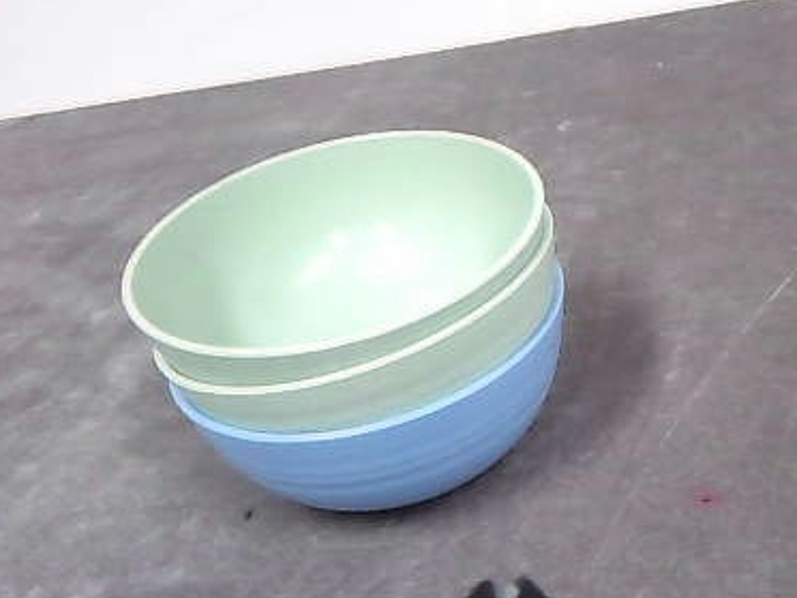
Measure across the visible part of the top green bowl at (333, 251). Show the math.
True size ~ 12.6 cm
Edges: (134, 321), (540, 185)
Size in pixels = sqrt((540 - 134)**2 + (321 - 185)**2) = 428 px
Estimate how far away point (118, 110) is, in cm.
77.0
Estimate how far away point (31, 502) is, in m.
0.37
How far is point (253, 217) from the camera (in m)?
0.36
